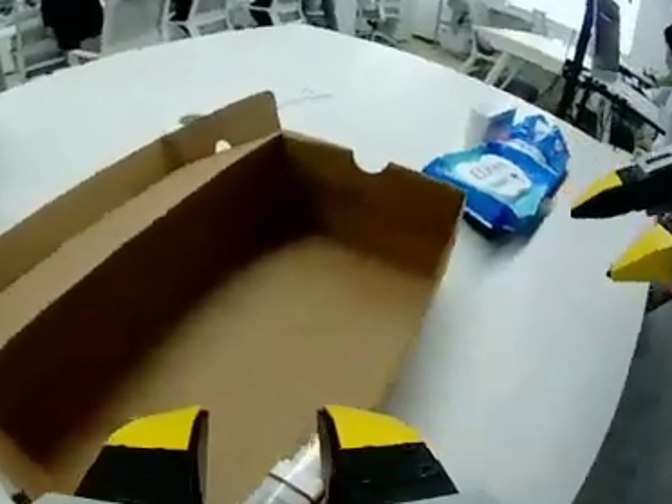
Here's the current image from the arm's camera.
Q: Give the depth of the point at (x=476, y=477) relative to the camera.
A: 19.7 cm.
Q: How far from the camera would you say the point at (x=483, y=205) is?
A: 33.9 cm.
Q: Give me the depth of the point at (x=165, y=349).
A: 23.2 cm.
